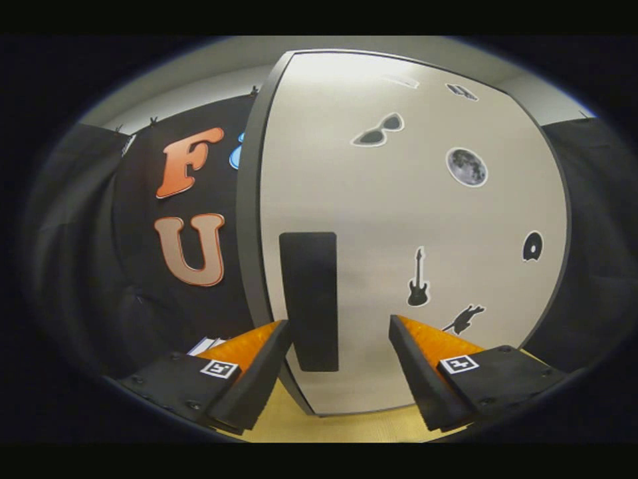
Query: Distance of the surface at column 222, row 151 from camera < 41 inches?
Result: yes
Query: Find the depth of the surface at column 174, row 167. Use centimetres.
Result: I'd estimate 72 centimetres.
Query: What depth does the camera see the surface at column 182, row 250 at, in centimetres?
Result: It's roughly 71 centimetres from the lens.
